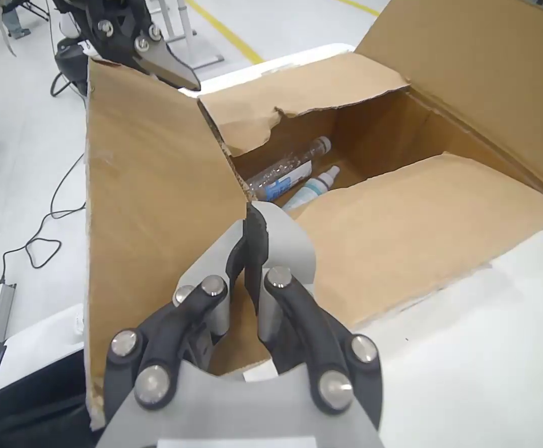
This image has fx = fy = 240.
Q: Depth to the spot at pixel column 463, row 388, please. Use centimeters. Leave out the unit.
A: 26.6
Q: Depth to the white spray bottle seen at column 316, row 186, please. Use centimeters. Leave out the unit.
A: 37.0
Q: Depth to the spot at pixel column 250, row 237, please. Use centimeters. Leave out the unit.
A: 11.5
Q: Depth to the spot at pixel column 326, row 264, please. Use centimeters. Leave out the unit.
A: 18.0
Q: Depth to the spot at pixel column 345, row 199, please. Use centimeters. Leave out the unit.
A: 23.1
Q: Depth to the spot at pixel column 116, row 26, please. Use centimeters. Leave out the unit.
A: 14.5
